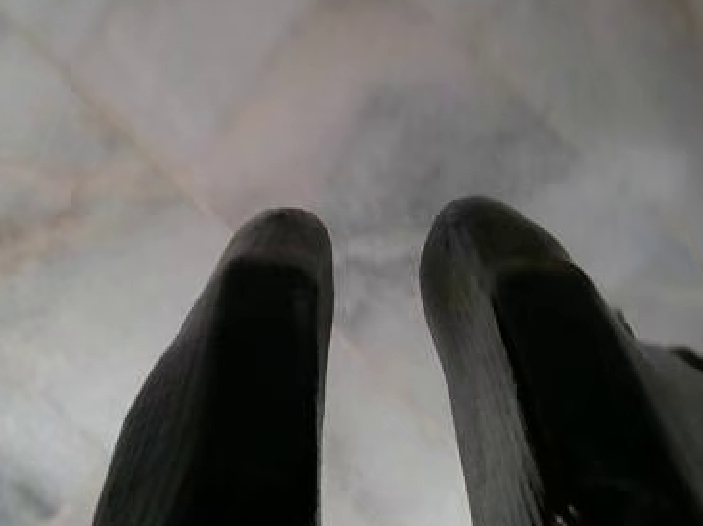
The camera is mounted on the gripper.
1. What's the depth to pixel (604, 331) (mm)? A rough figure will do.
69
2. The tiled floor at (89, 110) is how far from the camera (mm)? A rough figure will do.
663
3. What's the length of the vector from pixel (511, 47) to the tiled floor at (89, 110) (mm)? A rough figure will do.
365
